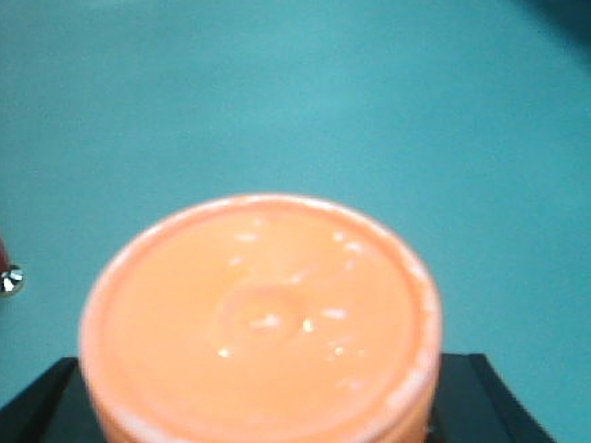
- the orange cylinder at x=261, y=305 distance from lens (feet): 0.3
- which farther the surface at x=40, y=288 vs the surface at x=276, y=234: surface at x=40, y=288
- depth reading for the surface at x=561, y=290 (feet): 4.8
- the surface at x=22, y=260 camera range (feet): 4.9
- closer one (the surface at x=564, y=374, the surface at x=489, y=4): surface at x=564, y=374
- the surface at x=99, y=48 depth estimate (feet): 6.8
